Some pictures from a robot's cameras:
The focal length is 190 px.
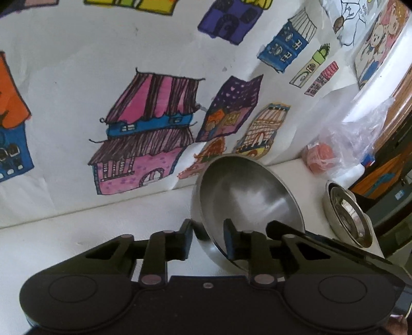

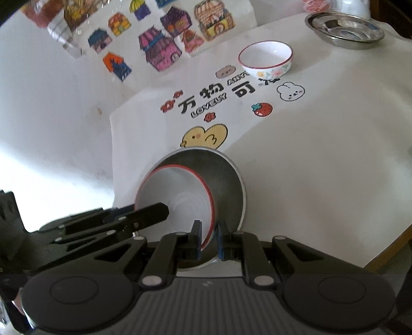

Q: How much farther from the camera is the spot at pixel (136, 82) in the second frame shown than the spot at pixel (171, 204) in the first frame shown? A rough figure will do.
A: 21 cm
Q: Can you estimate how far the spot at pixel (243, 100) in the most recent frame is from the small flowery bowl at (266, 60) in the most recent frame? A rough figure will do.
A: Roughly 10 cm
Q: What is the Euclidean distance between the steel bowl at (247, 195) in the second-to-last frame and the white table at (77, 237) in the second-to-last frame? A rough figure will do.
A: Roughly 17 cm
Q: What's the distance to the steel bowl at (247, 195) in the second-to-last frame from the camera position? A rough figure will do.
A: Roughly 20 cm
